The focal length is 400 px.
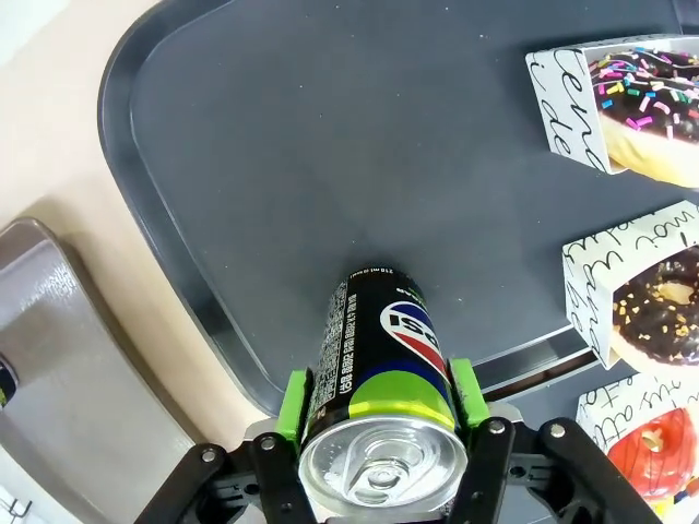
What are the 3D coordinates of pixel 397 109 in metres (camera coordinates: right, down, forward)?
(0.022, -0.072, 0.170)

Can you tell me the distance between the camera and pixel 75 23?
14.6 cm

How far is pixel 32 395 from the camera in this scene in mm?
259

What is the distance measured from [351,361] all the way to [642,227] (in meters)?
0.184

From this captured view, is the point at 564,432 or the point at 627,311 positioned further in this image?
the point at 627,311

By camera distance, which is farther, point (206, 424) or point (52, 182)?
point (206, 424)

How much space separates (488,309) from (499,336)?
2.2 cm

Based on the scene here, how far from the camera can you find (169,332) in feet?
0.742

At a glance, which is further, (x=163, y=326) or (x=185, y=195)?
(x=163, y=326)

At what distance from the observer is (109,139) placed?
0.167 m

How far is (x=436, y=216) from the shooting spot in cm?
19.3

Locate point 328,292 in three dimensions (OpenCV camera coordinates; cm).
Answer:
(-1.1, 1.3, 21.1)

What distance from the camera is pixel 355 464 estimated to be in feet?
0.336

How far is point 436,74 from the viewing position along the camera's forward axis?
163mm

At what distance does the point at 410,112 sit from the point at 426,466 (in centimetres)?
14.5

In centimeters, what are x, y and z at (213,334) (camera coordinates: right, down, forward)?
(-7.8, 3.9, 21.7)

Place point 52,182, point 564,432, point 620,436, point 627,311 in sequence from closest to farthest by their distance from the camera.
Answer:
point 564,432, point 627,311, point 52,182, point 620,436

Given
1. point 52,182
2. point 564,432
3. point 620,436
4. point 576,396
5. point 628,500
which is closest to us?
point 628,500

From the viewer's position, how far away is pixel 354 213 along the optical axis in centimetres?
19.2

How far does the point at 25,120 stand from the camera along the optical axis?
0.167 meters

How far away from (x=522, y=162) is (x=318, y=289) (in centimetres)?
12.5

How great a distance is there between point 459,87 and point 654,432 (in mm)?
266

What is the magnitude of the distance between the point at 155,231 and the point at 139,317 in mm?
65
